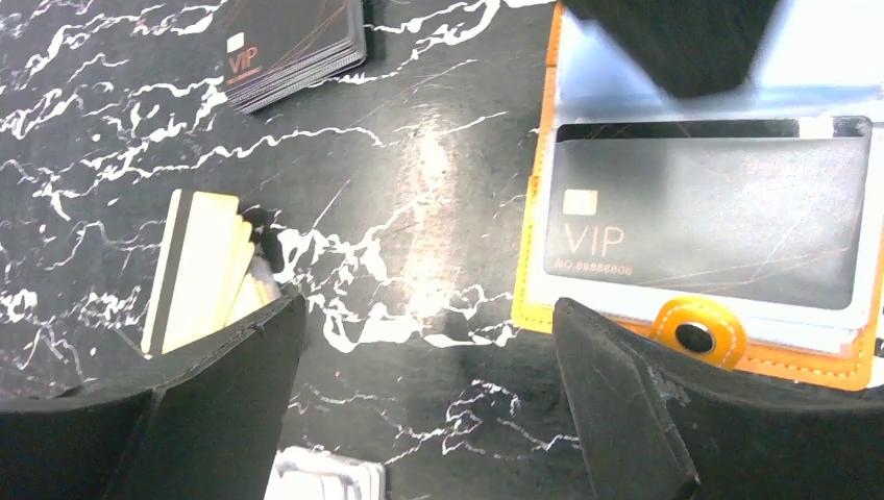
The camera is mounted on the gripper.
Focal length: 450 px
> Which direction, right or left, do you sweep the black card at (x=704, y=207) to get it closer to the gripper, as the camera sees it?
left
> Someone sharing the camera's viewpoint is told to glance toward the card holder at (x=833, y=286). With 12 o'clock straight ahead, should they glance nearer 3 o'clock or 9 o'clock?
3 o'clock
> If I nudge the black card at (x=704, y=207) horizontally to increase its separation from the gripper, does it move left or right?
right
